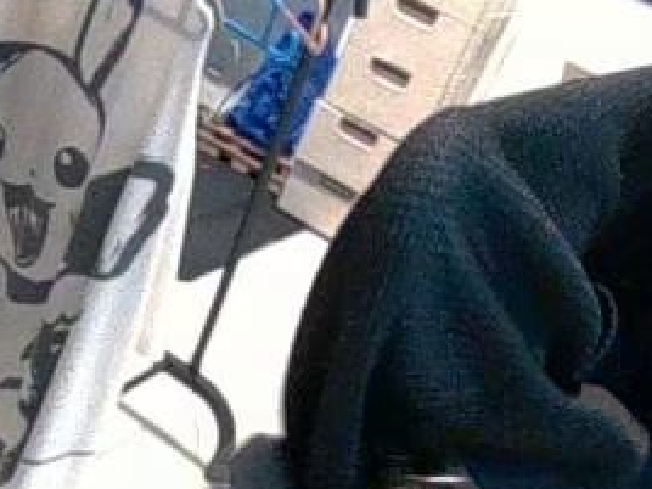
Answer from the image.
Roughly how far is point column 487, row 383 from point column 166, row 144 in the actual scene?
~65.8 cm
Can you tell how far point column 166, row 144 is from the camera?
73.0 cm or so.
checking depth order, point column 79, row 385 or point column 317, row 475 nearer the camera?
The nearer one is point column 317, row 475.
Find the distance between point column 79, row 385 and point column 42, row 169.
Somewhere around 17.4 cm.
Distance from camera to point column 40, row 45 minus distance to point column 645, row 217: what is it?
About 64.6 cm further away.
